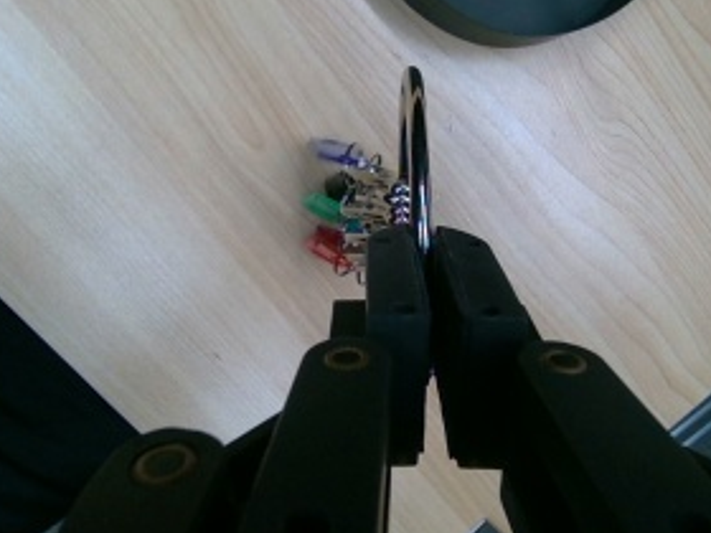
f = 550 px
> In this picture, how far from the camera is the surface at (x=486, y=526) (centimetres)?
32.4cm
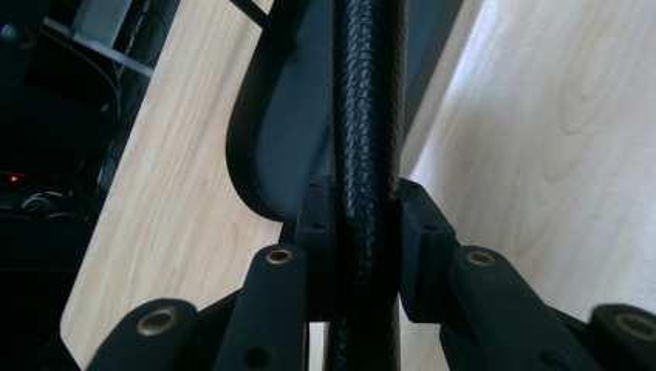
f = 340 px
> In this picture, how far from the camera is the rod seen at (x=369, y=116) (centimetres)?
8.8cm
